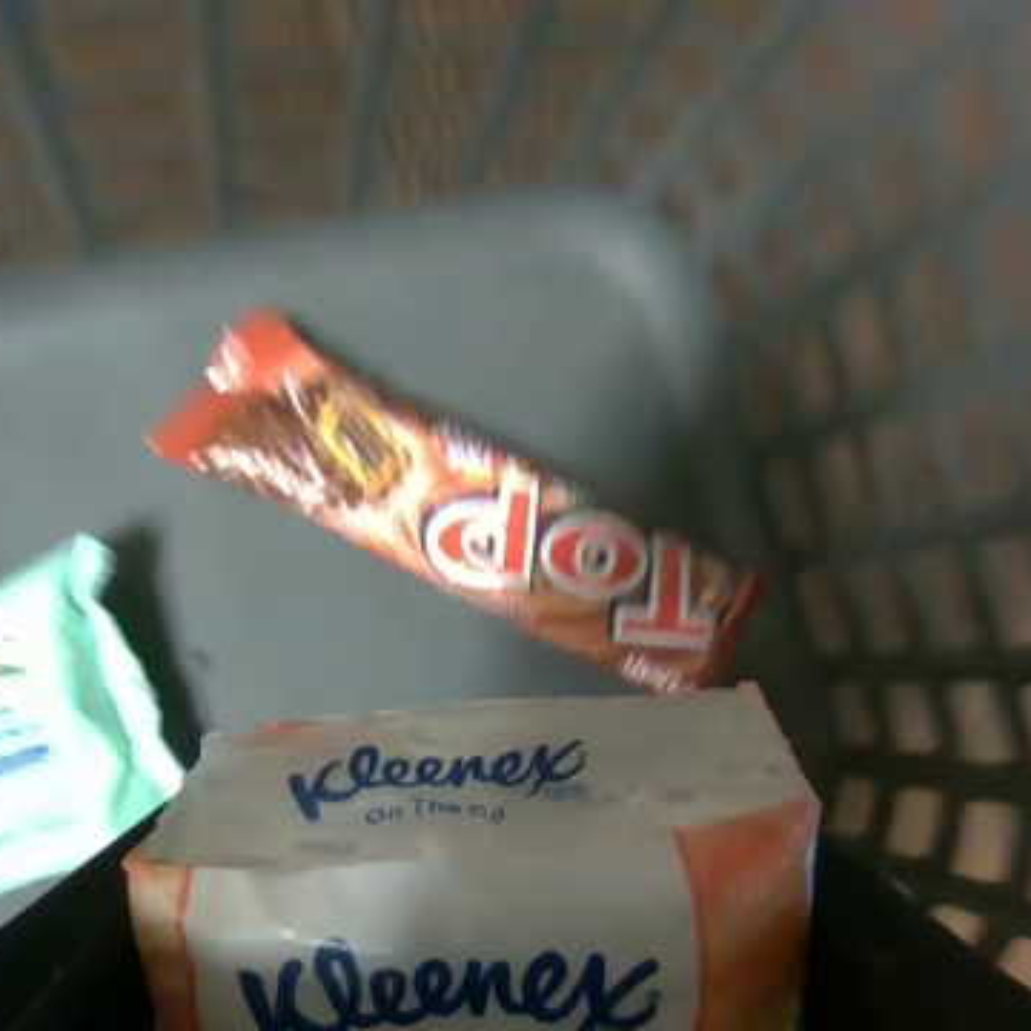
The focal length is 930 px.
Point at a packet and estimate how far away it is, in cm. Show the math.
Pixel: (491, 863)
Opposite edges: (127, 857), (809, 857)
Apparent span = 809 - 127 = 682 px
Real span: about 5.3 cm
Depth = focal length * real span / apparent span = 930 * 5.3 / 682 = 7.2 cm
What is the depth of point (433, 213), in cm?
28.2
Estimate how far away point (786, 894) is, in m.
0.071
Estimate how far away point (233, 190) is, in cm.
24.2
